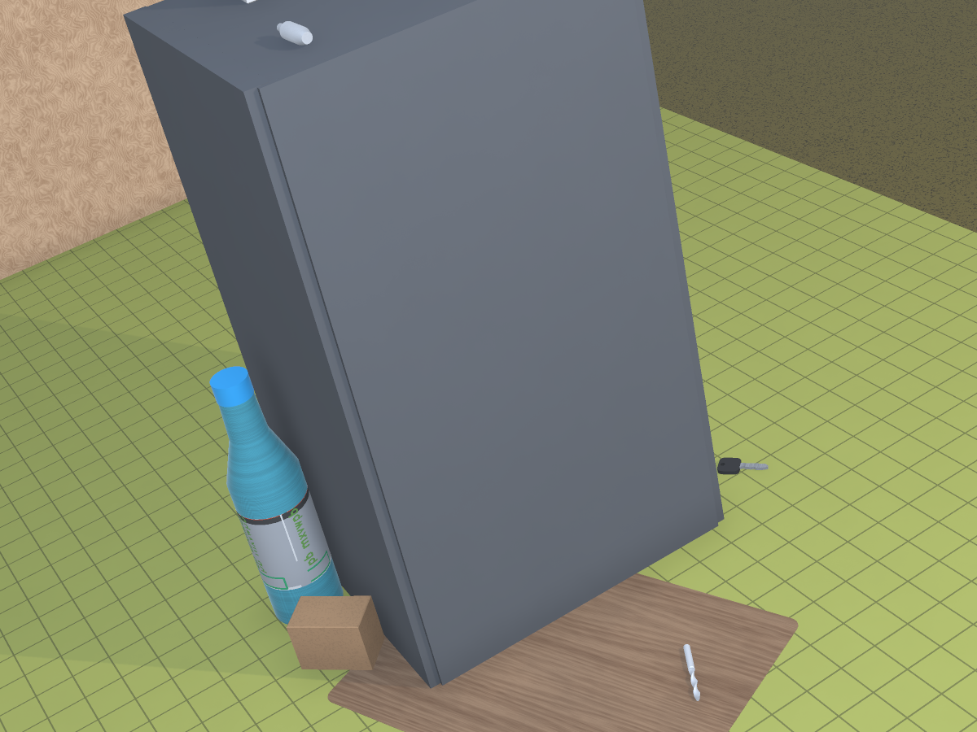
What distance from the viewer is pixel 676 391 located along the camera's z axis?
46.43 inches

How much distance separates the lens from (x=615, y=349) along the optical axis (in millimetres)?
1131

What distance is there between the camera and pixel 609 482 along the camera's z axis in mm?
1181

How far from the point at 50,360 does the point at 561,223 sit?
2.874 ft

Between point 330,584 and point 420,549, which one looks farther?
point 330,584

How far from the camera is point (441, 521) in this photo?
3.641 feet

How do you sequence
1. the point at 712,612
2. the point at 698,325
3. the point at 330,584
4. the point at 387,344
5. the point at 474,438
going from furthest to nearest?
1. the point at 698,325
2. the point at 330,584
3. the point at 712,612
4. the point at 474,438
5. the point at 387,344

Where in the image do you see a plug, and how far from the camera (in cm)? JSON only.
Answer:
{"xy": [295, 32], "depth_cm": 94.8}

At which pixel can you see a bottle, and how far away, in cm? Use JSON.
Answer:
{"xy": [272, 501], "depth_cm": 119.7}

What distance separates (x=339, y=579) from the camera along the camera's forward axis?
1.293 m

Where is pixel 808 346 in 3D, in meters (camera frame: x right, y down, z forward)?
(0.304, -0.019, 1.453)

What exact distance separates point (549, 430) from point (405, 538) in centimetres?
13.4

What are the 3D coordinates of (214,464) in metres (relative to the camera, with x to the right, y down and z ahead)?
(-0.268, 0.096, 1.494)

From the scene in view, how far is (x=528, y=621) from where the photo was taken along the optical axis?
1195mm

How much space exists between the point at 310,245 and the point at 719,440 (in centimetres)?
52.5

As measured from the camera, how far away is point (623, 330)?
1.127m

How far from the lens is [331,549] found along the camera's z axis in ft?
4.160

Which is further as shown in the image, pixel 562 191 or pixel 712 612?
pixel 712 612

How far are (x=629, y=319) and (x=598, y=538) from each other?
0.608ft
